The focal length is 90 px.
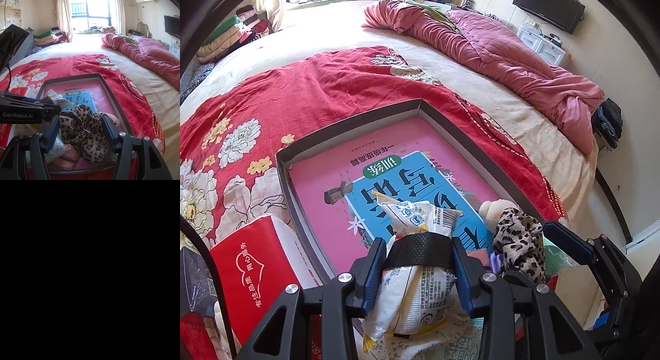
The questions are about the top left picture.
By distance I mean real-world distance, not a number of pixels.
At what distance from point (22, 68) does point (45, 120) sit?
68.8 cm

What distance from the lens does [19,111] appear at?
0.06 metres

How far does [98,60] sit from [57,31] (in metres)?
2.21

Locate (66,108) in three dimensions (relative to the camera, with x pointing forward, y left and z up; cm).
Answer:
(15.7, 4.4, -3.5)

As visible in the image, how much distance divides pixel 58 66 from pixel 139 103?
0.48 m

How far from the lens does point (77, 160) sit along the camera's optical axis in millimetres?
118

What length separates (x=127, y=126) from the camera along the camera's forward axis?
0.547ft

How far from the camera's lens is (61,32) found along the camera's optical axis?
2.10 metres

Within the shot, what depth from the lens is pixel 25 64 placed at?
598 millimetres

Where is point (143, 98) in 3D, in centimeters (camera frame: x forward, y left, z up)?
(25.0, -18.3, -2.5)

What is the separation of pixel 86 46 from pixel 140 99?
1.05 m

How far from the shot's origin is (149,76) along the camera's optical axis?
397mm

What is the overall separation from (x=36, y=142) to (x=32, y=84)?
1.249ft

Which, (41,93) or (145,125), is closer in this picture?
(145,125)

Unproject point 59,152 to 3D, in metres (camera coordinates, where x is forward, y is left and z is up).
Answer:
(0.103, 0.046, -0.099)

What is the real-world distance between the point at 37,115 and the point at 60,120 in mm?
32

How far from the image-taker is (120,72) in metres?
0.41

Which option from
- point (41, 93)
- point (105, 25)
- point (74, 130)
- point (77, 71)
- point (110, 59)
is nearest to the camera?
point (74, 130)

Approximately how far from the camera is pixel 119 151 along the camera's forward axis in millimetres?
60

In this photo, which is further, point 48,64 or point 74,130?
point 48,64

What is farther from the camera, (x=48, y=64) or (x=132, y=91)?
(x=48, y=64)

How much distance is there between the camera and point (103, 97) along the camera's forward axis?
27.2 centimetres

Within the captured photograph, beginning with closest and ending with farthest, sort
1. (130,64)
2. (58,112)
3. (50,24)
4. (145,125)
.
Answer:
1. (58,112)
2. (145,125)
3. (130,64)
4. (50,24)
